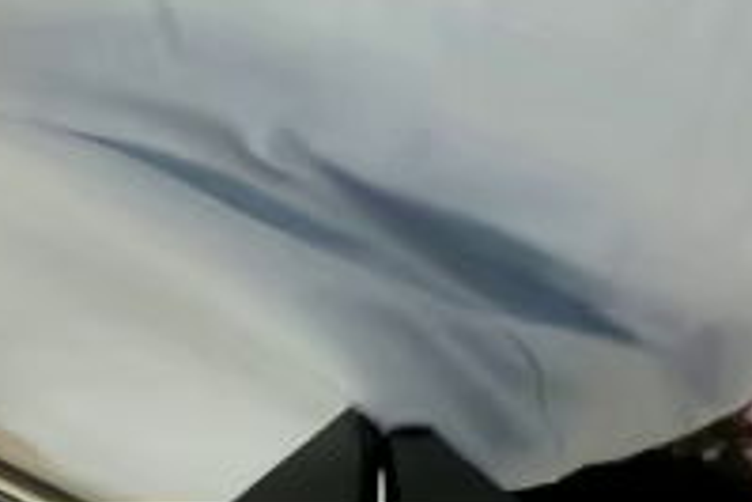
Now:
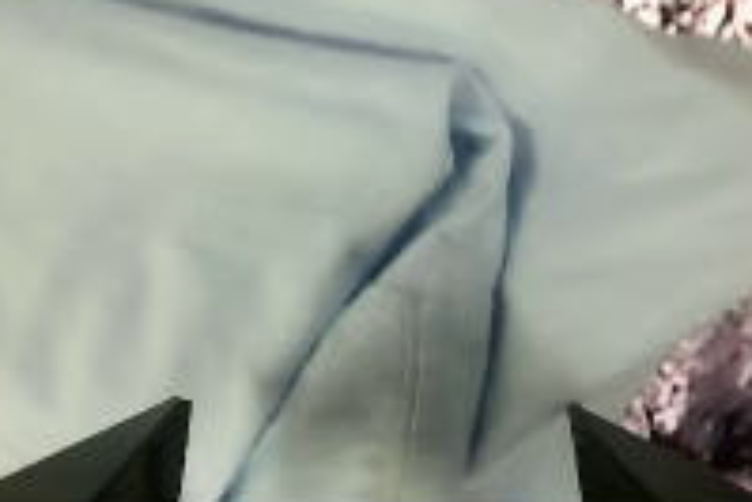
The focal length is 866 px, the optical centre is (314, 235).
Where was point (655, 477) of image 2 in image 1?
on the gripper
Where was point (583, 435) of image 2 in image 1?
on the gripper
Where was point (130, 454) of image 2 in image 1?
on the gripper
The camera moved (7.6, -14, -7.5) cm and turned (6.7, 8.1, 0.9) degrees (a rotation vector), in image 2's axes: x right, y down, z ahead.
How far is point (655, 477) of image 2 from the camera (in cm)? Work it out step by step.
In image 1: it moves with the camera, so can't triangulate
Estimated depth ≈ 14.5 cm
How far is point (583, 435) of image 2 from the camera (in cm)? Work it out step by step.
In image 1: it moves with the camera, so can't triangulate
Estimated depth ≈ 17.2 cm
